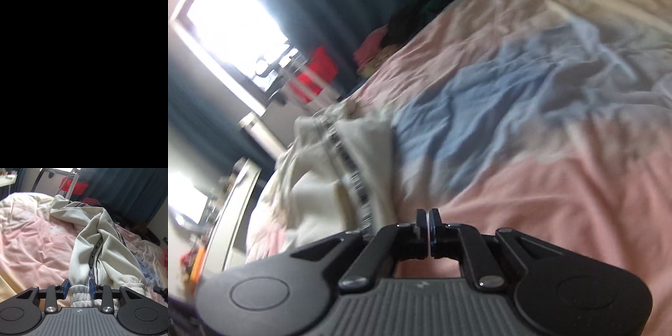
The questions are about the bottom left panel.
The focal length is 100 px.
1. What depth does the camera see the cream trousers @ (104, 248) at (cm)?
28.4 centimeters
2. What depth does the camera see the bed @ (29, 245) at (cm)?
23.2 centimeters
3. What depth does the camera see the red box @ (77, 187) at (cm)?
105.0 centimeters
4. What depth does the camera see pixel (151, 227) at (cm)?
169.0 centimeters
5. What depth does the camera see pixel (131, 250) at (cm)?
56.4 centimeters
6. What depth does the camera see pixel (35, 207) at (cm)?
38.2 centimeters
